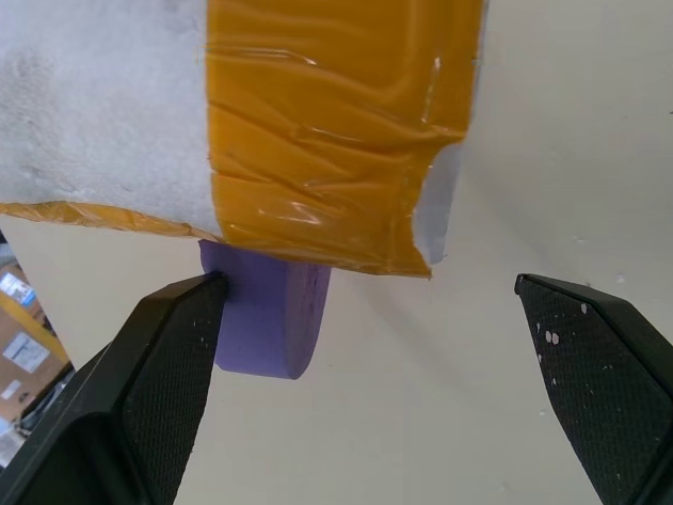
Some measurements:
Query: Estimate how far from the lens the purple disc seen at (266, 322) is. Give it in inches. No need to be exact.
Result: 4
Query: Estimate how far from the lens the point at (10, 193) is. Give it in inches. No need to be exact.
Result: 3
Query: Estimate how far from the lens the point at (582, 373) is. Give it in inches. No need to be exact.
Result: 3
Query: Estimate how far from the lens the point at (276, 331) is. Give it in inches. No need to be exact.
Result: 4
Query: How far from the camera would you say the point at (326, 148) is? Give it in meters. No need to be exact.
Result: 0.06
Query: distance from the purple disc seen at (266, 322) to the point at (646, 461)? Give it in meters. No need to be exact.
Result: 0.08
